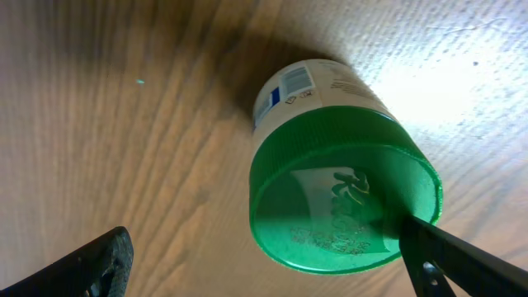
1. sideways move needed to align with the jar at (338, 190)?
Right: 2.6 cm.
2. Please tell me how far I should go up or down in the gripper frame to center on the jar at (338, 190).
Up: 2.0 cm.
